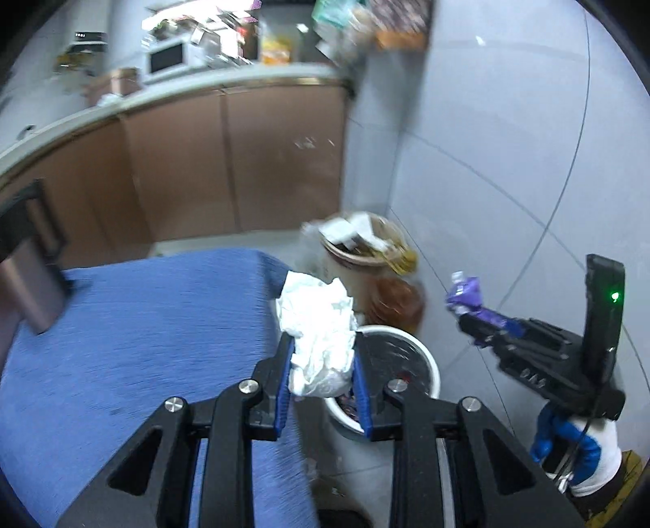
Find the distance between the point at (x=225, y=301) and the point at (x=263, y=336). [cm]
The distance from the point at (x=225, y=301) to the point at (x=263, y=336) is 7.9 centimeters.
Find the distance between the point at (x=520, y=224) and the point at (x=356, y=180). [cm]
The distance from the point at (x=520, y=224) to the point at (x=356, y=180) is 60.0 centimeters.
Find the distance between the point at (x=469, y=414) and the point at (x=443, y=136). [cm]
The distance from the point at (x=469, y=414) to the point at (x=443, y=136) is 64.1 centimeters.
What's the depth of the point at (x=443, y=136) in this frame? [cm]
From the lens, the point at (x=443, y=136) is about 50.0 centimeters away.
What distance is the point at (x=263, y=336) from the camera at? [cm]
The scene depth at the point at (x=263, y=336) is 29.1 centimeters.
